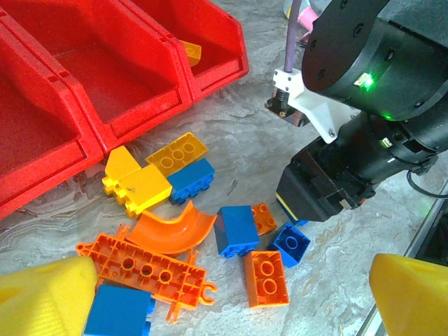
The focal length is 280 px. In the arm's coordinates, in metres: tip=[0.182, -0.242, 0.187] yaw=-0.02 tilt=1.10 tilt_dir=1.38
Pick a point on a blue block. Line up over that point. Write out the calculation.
Blue block: at (120, 310)
Spot straight below the gripper: (168, 324)
Offset right in the image ~ -0.037 m
Offset up in the image ~ 0.005 m
Image right, in the arm's axes = (cos(yaw), sin(yaw)) = (cos(-0.02), sin(-0.02)) = (1.000, -0.020)
Image up, in the arm's axes = (-sin(yaw), cos(yaw)) = (0.020, 1.000)
Move = offset right * image right + offset up * image up = -0.037 * (1.000, -0.020) + 0.005 * (0.020, 1.000) = (-0.037, 0.006) m
Goal = tip + move = (0.182, -0.242) + (-0.037, 0.006) = (0.145, -0.236) m
Distance to move = sqrt((-0.037)**2 + 0.006**2) = 0.037 m
Lined up before the move (within 0.02 m)? 0.037 >= 0.02, so no
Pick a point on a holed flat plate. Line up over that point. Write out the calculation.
Holed flat plate: at (144, 266)
Spot straight below the gripper: (168, 324)
Offset right in the image ~ -0.026 m
Offset up in the image ~ 0.039 m
Image right, in the arm's axes = (cos(yaw), sin(yaw)) = (cos(-0.02), sin(-0.02)) = (1.000, -0.020)
Image up, in the arm's axes = (-sin(yaw), cos(yaw)) = (0.020, 1.000)
Move = offset right * image right + offset up * image up = -0.026 * (1.000, -0.020) + 0.039 * (0.020, 1.000) = (-0.025, 0.040) m
Goal = tip + move = (0.182, -0.242) + (-0.025, 0.040) = (0.157, -0.202) m
Distance to move = sqrt((-0.025)**2 + 0.040**2) = 0.047 m
Lined up before the move (within 0.02 m)? 0.047 >= 0.02, so no
